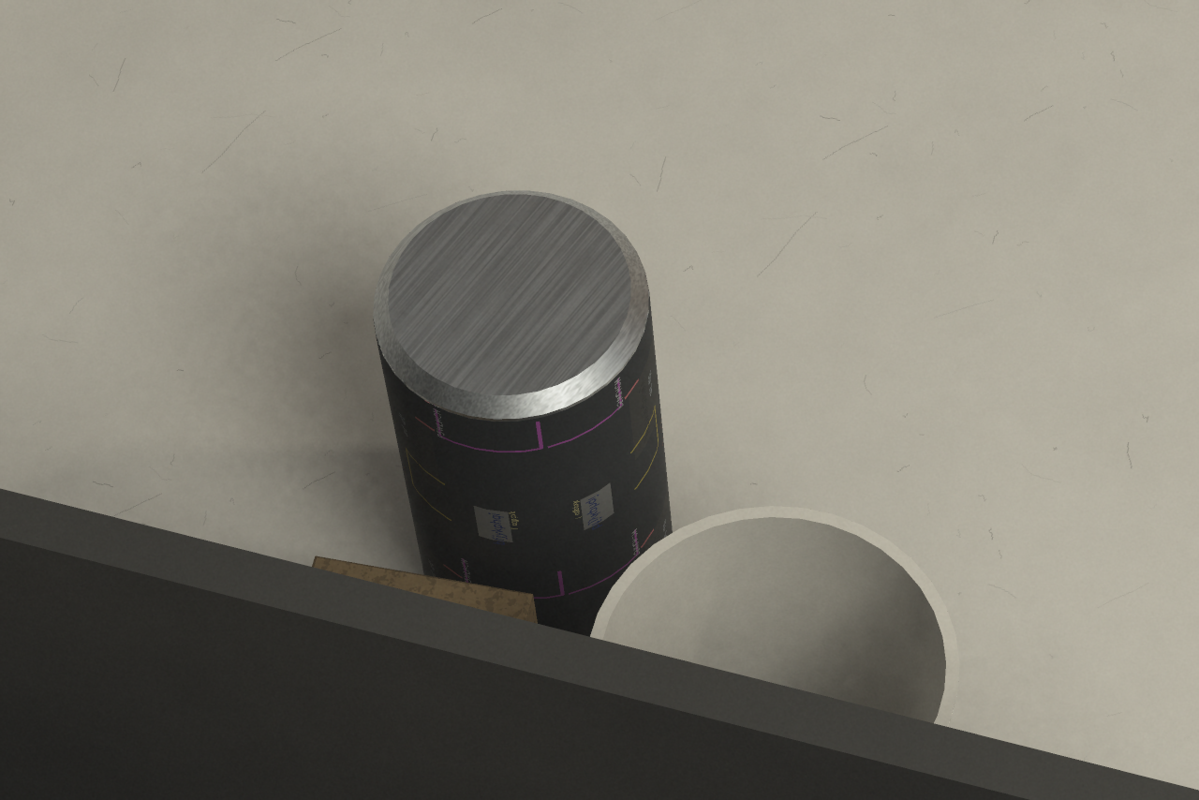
Checking: how far is the spot at pixel (485, 425) from my camera right now?
A. 36 inches
B. 56 inches
A

So which is further, the can at (525, 399) or the spot at pixel (714, 185)?
A. the can at (525, 399)
B. the spot at pixel (714, 185)
B

Distance of the spot at pixel (315, 774) from the lens?
A. 8 inches
B. 33 inches
C. 20 inches
D. 12 inches
B

Looking at this photo, is the spot at pixel (643, 255) or the spot at pixel (309, 750) farther from where the picture was taken?
A. the spot at pixel (643, 255)
B. the spot at pixel (309, 750)
A

From the viewpoint of this shot, is the spot at pixel (544, 129) under 30 inches away?
A. No
B. Yes
A

